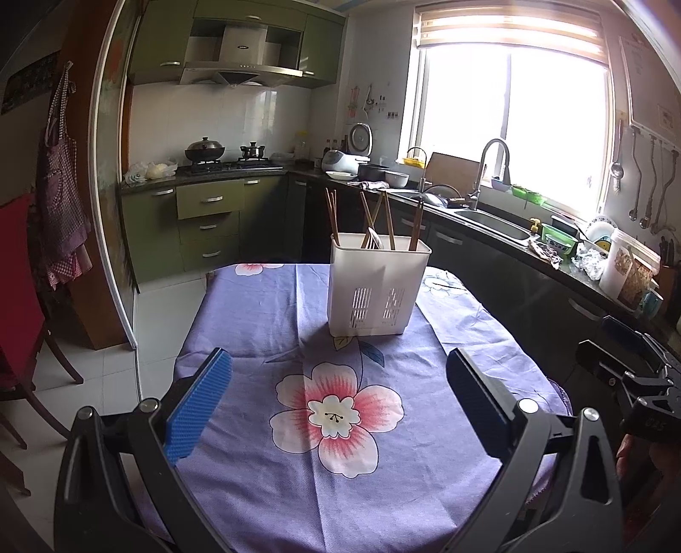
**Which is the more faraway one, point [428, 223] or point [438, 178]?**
point [438, 178]

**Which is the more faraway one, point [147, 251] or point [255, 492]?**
point [147, 251]

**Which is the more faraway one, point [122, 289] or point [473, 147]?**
point [473, 147]

